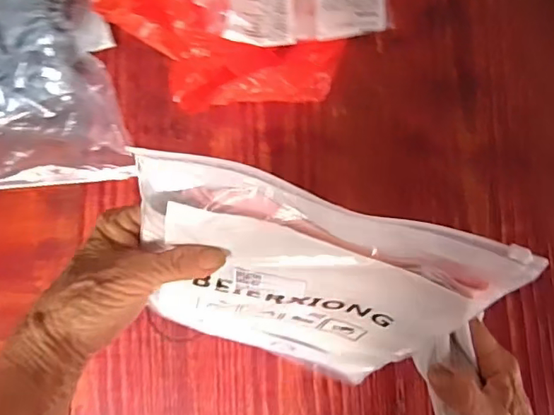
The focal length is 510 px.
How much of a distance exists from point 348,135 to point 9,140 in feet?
1.229

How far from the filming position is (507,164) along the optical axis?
51.8 centimetres

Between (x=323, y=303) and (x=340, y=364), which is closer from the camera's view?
(x=323, y=303)

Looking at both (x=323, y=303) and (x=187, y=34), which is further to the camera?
(x=187, y=34)

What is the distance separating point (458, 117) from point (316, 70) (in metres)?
0.162

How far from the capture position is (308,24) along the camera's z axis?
19.41 inches

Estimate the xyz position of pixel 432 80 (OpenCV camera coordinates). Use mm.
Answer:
(169, -138, 526)

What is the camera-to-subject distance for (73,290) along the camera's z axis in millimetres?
335

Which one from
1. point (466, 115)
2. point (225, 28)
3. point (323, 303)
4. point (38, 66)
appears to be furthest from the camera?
point (38, 66)

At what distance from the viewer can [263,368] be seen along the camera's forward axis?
0.570 meters

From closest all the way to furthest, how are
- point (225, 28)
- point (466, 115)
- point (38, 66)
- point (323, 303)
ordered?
point (323, 303) < point (225, 28) < point (466, 115) < point (38, 66)

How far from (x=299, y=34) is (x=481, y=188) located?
250mm

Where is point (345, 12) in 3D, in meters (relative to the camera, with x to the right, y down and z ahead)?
(0.068, -0.196, 0.490)

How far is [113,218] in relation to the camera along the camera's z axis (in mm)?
357

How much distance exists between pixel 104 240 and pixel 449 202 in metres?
0.340

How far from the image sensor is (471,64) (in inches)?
20.50

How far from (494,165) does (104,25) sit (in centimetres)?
45.4

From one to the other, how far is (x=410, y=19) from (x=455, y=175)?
0.180 meters

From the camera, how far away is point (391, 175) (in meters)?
0.542

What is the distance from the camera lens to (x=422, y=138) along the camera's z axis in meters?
0.530

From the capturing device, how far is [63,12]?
1.844 ft

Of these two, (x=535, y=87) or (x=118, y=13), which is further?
(x=118, y=13)

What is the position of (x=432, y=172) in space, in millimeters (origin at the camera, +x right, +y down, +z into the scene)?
(166, -37, 532)
